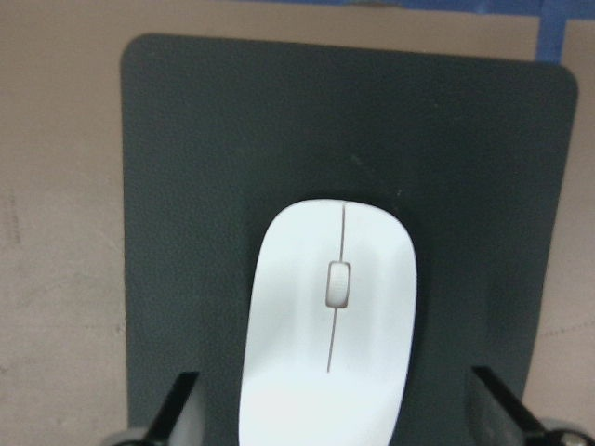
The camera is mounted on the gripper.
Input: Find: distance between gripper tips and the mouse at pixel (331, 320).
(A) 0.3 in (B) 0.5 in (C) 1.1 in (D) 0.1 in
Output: (C)
